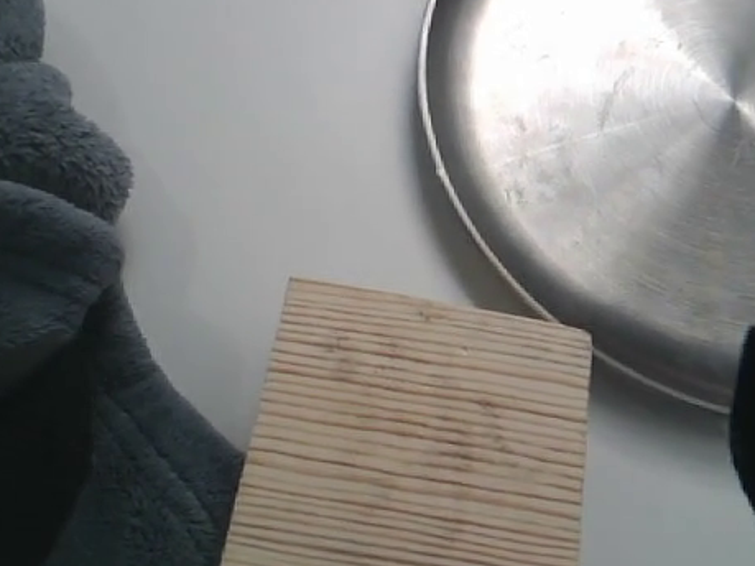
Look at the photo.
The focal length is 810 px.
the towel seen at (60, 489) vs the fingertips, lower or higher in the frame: Lower.
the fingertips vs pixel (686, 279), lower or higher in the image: Lower.
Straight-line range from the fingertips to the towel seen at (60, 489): 2 in.
